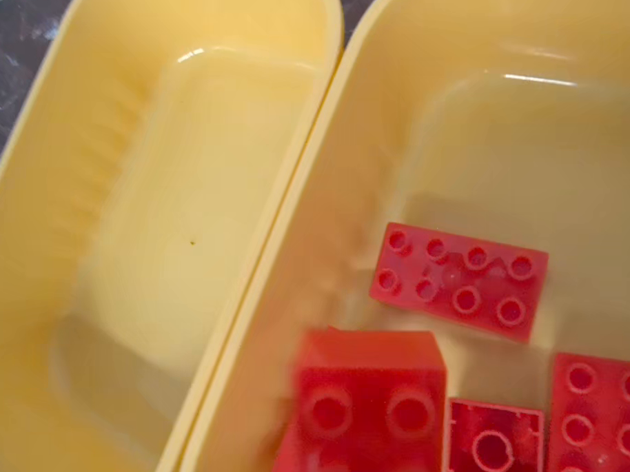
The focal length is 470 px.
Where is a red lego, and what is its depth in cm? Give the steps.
Pixel: (461, 279)
Edge pixels: (380, 257), (539, 298)
Size in pixels = √((539 − 380)² + (298 − 257)²) = 164 px
True size ≈ 6.2 cm
Depth = focal length × true size ÷ size in pixels = 470 × 6.2 ÷ 164 = 17.8 cm
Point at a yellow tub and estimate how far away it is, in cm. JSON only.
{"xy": [107, 262], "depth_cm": 28.1}
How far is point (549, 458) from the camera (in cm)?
15.8
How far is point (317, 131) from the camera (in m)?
0.17
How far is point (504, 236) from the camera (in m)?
0.20
